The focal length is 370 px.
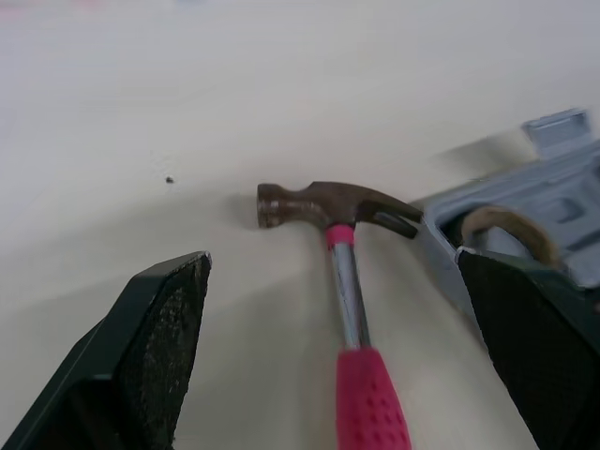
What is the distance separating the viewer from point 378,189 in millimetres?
189

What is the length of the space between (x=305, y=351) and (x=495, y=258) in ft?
0.247

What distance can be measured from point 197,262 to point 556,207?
0.578 ft

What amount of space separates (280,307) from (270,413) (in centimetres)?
4.0

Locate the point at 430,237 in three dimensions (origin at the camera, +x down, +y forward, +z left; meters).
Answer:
(0.005, 0.154, -0.053)

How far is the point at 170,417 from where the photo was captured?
0.071 meters

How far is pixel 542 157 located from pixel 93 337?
0.677ft

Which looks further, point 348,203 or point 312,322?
point 348,203

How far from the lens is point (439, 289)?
15.3cm

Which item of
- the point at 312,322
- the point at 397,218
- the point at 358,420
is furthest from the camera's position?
the point at 397,218

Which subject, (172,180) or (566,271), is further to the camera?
(172,180)

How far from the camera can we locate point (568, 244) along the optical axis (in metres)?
0.160

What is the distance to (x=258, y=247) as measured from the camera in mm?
165

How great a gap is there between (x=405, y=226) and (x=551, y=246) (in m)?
0.058

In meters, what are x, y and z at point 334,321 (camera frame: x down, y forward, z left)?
(0.037, 0.142, -0.012)

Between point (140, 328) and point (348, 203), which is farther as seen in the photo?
point (348, 203)

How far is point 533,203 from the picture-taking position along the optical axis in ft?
0.594

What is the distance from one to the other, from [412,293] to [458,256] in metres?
0.050

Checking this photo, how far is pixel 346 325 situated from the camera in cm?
13.6

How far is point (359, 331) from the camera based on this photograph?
5.23 inches

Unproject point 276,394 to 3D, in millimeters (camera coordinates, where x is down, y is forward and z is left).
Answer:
(56, 122, 10)

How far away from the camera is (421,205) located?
0.600ft

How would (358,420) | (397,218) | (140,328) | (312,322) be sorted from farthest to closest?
(397,218)
(312,322)
(358,420)
(140,328)
